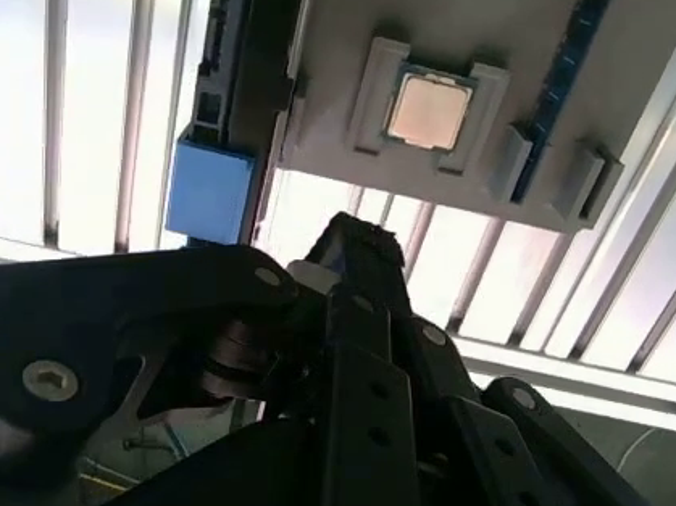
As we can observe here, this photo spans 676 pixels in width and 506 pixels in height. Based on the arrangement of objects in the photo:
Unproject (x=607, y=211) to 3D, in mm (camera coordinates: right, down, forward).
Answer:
(145, -22, 351)

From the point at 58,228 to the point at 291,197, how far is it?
0.133 meters

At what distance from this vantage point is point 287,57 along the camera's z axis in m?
0.161

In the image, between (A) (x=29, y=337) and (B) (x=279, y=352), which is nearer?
(A) (x=29, y=337)

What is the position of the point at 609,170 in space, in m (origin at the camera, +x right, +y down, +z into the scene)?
(0.128, -0.039, 0.309)

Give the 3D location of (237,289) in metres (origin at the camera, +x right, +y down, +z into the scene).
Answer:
(-0.016, 0.006, 0.105)

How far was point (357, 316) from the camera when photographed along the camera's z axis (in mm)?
115

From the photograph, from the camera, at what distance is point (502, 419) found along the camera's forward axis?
0.332ft

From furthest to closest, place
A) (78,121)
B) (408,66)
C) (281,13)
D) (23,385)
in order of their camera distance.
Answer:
(78,121) → (408,66) → (281,13) → (23,385)

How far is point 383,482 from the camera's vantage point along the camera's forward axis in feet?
0.245

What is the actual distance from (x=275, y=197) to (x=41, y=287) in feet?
0.877

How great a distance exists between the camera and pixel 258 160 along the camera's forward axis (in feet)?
0.565

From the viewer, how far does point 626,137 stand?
32.5 cm

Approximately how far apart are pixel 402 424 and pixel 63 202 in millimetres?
311

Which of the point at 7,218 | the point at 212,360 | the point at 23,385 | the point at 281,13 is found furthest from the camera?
the point at 7,218

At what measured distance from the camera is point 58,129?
33.2 cm

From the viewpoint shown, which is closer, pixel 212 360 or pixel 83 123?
pixel 212 360

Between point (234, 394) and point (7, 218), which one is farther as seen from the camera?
point (7, 218)

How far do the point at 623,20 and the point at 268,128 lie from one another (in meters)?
0.206

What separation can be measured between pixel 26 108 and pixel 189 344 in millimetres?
275

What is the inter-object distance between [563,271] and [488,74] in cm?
13.1

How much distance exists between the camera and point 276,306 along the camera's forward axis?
10.7 cm

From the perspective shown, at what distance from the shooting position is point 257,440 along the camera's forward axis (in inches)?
3.23
